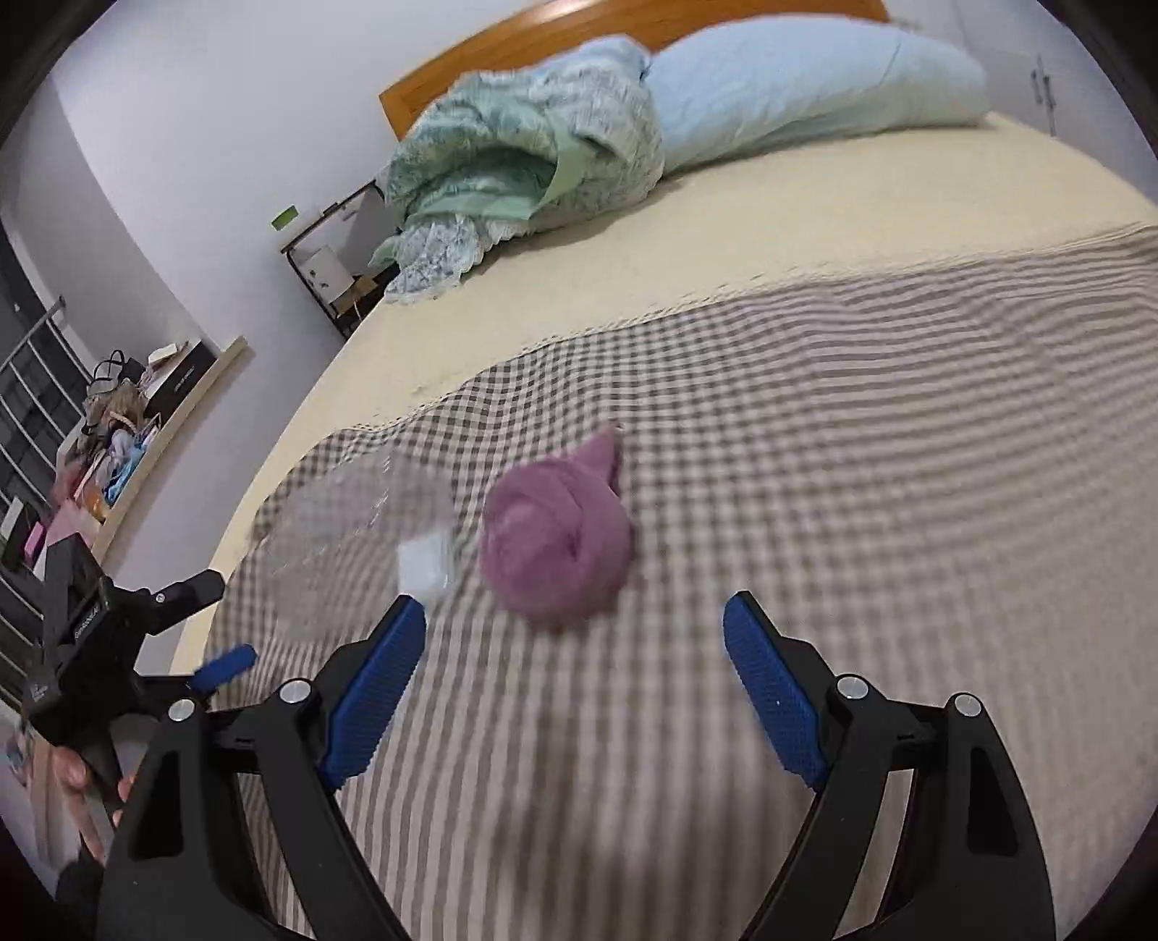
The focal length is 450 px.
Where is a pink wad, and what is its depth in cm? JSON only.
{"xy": [554, 551], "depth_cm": 19.5}
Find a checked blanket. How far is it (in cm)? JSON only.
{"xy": [833, 435], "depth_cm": 20.0}
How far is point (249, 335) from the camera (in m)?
1.087
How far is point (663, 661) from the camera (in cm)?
16.8
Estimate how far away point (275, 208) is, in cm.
115.4
